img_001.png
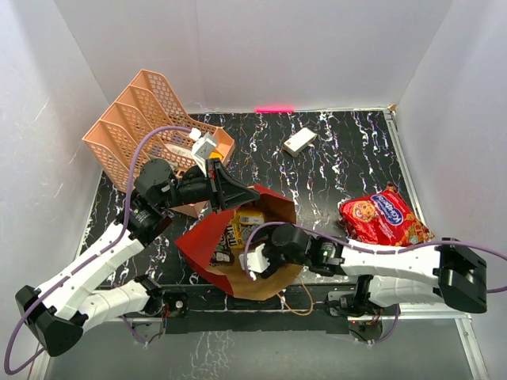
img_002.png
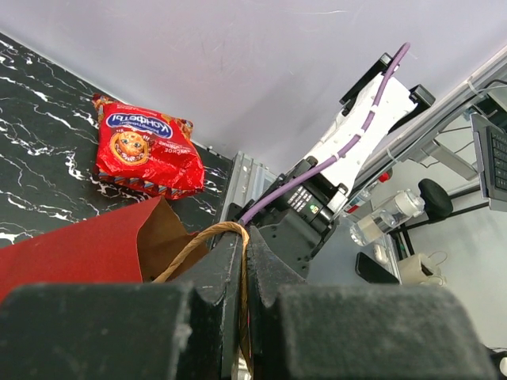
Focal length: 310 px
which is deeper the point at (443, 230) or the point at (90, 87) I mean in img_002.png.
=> The point at (443, 230)
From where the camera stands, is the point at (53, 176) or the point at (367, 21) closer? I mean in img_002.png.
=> The point at (53, 176)
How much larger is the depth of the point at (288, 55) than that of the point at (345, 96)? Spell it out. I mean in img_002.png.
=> One hundred sixty-seven millimetres
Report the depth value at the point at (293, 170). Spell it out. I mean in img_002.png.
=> Three hundred thirty-five millimetres
